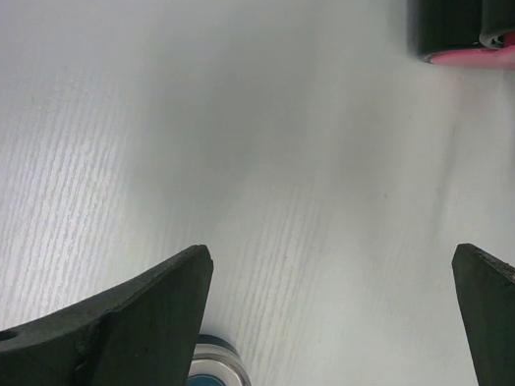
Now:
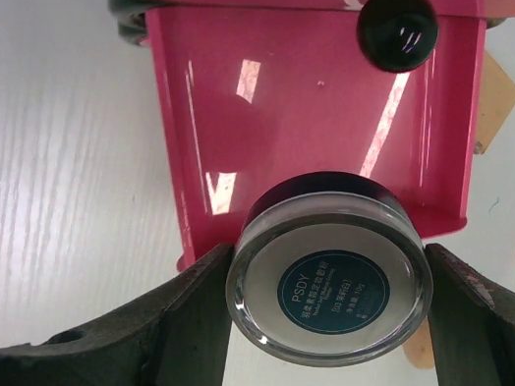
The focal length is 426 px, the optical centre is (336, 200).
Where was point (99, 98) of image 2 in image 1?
[373, 105]
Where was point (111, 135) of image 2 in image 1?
[378, 138]
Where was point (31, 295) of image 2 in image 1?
[300, 281]
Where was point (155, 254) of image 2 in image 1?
[396, 250]
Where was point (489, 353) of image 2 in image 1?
on the gripper
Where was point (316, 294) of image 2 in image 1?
moved
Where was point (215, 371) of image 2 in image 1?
on the gripper
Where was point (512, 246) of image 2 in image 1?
out of view
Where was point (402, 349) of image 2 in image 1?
out of view
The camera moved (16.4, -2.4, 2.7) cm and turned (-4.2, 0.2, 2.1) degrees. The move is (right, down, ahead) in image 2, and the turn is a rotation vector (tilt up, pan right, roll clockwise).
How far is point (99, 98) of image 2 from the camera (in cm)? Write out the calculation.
Match in image 1: (373, 105)
Lens distortion: small
Corrected for the turn = (373, 105) rotated by (4.2, -0.2, -2.1) degrees = (368, 70)
Disparity in x = 368 - 99 = 269 px
Pixels from centre = 368 - 336 = 32 px
Depth = (focal length * move right - pixels from centre * move ahead) / disparity = (426 * 16.4 - 32 * 2.7) / 269 = (6986.4 - 86.4) / 269 = 6900 / 269 = 25.7 cm
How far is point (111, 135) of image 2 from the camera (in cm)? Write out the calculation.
Match in image 1: (378, 138)
Lens distortion: small
Corrected for the turn = (378, 138) rotated by (4.2, -0.2, -2.1) degrees = (374, 104)
Disparity in x = 374 - 111 = 263 px
Pixels from centre = 374 - 336 = 38 px
Depth = (focal length * move right - pixels from centre * move ahead) / disparity = (426 * 16.4 - 38 * 2.7) / 263 = (6986.4 - 102.6) / 263 = 6883.8 / 263 = 26.2 cm
